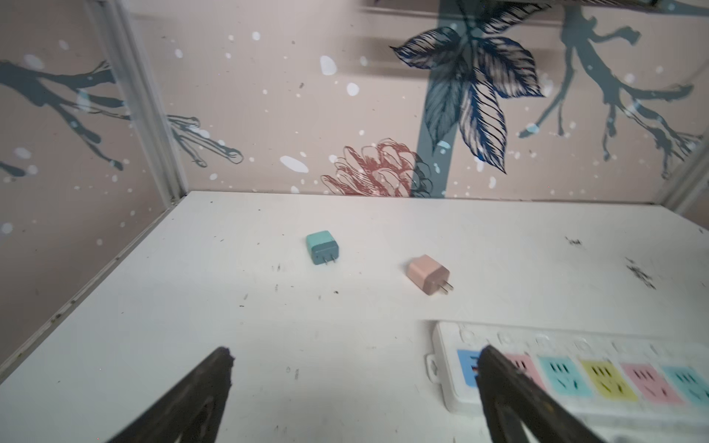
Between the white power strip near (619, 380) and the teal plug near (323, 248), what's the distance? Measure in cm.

35.2

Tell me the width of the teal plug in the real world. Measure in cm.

4.4

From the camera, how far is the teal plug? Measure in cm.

38.2

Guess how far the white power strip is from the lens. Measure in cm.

24.4

